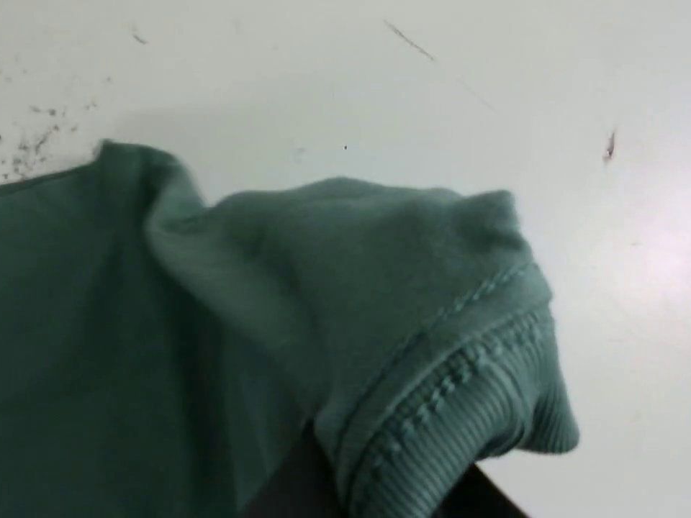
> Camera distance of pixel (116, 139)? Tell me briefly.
The z-distance from the camera to pixel (116, 139) is 38.4 centimeters.
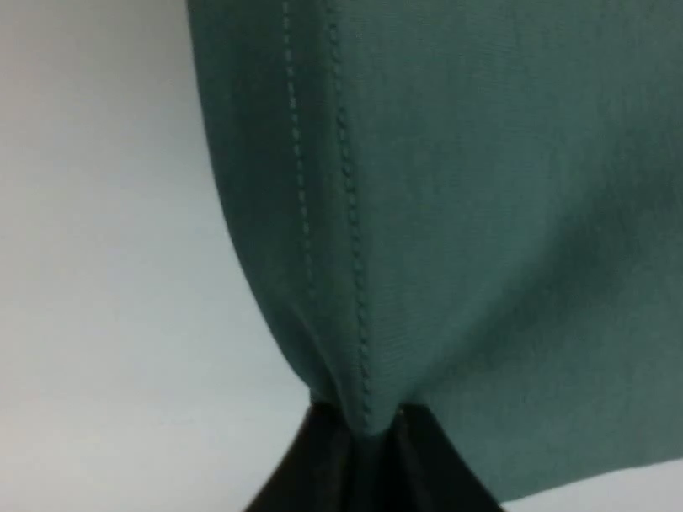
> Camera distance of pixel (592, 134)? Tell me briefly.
The z-distance from the camera to pixel (592, 134) is 17.3 centimeters.
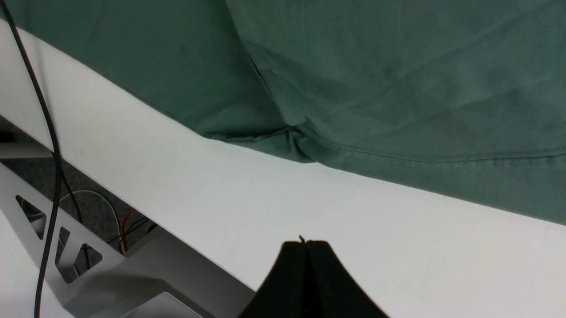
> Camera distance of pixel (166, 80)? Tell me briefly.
The z-distance from the camera to pixel (166, 80) is 32.7 centimeters.
